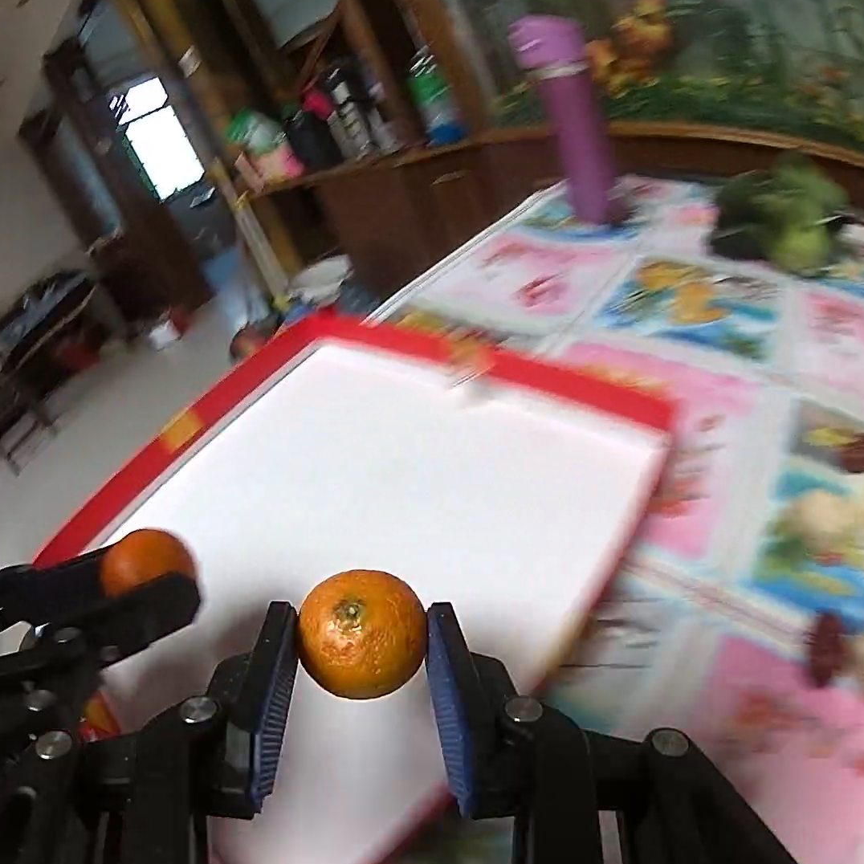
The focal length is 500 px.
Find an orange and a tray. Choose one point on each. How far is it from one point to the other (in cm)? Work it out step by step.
Orange: at (364, 631), depth ≈ 10.3 cm
Tray: at (502, 490), depth ≈ 20.4 cm
Gap across the image ≈ 6.6 cm
Depth gap = 20.4 − 10.3 = 10.1 cm
Total distance = √(gap across the image² + depth gap²) = √(6.6² + 10.1²) = 12.1 cm
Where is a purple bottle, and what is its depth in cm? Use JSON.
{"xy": [587, 171], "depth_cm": 34.8}
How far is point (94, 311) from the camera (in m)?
3.451
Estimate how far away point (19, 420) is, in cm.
324.8
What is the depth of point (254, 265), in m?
1.991
